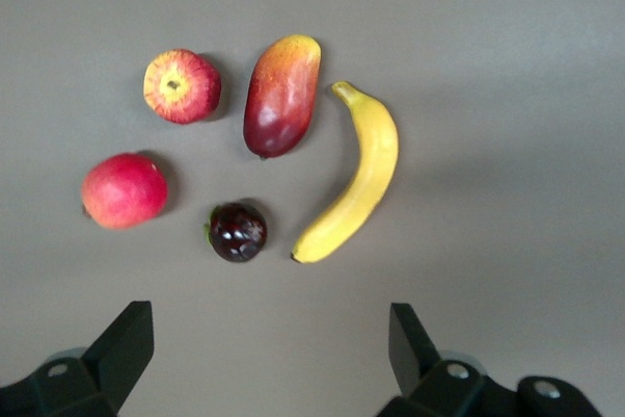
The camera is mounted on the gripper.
claw tip to the plain pinkish-red fruit at pixel 125,190 distance: 27 cm
gripper-frame in-plane fingertip move to the yellow banana at pixel 357,177: 7 cm to the right; 4 cm up
Wrist camera up/down from the gripper's centerline toward the oblong red-and-yellow mango at pixel 283,95: up
sideways move to the dark plum at pixel 238,233: 5 cm to the left
remaining stroke from the fingertips to the oblong red-and-yellow mango at pixel 283,95: 21 cm
